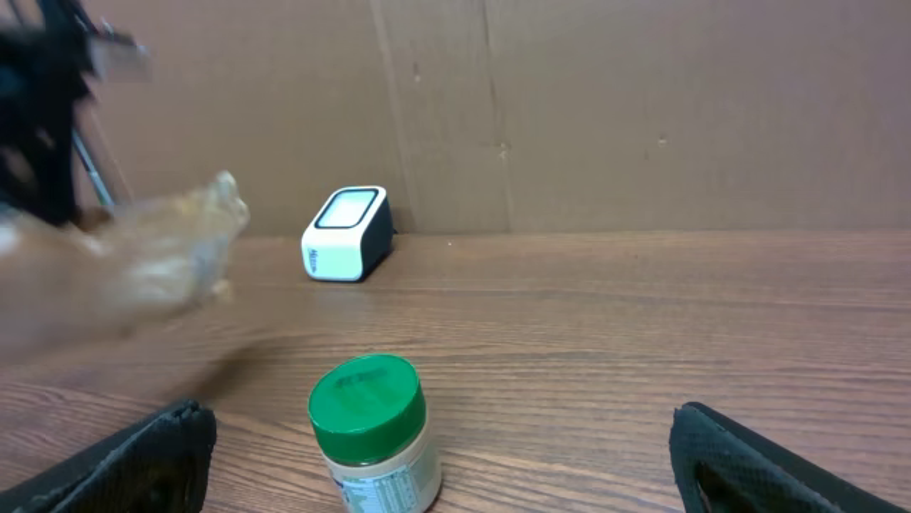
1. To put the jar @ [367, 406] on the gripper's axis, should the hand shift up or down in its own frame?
down
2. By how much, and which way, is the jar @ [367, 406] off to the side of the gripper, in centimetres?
left 4.7
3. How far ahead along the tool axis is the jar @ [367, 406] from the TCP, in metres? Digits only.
0.125
